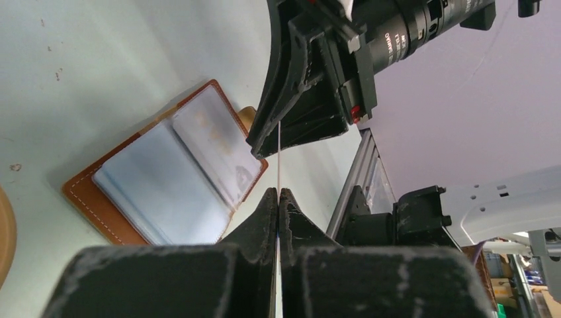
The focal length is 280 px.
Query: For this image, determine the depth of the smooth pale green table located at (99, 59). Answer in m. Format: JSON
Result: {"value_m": 0.183}
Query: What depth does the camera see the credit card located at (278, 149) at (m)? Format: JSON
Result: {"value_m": 0.234}
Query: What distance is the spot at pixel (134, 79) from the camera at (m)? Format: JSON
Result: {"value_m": 0.201}
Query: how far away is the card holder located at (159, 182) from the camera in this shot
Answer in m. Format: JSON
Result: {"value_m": 0.189}
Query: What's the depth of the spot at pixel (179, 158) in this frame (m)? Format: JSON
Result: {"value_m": 0.206}
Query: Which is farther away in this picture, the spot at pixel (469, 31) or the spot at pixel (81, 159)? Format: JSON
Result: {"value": "spot at pixel (469, 31)"}
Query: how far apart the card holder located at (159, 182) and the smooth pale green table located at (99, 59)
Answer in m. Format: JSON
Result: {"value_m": 0.088}
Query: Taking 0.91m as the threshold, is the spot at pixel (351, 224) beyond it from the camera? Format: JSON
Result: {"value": false}
